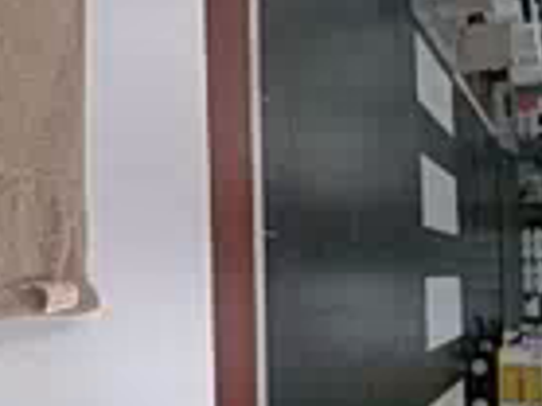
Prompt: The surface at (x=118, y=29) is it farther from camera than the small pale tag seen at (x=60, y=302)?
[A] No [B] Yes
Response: B

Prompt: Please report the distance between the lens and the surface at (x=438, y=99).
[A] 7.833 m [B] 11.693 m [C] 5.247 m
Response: A

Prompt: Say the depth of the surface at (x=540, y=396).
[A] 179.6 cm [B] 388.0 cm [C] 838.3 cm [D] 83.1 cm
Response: C

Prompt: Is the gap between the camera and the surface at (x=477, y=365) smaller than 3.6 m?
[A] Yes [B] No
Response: B

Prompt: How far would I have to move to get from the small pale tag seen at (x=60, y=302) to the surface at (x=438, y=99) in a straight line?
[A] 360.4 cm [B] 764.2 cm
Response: B

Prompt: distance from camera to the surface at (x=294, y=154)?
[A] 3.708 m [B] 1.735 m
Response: A

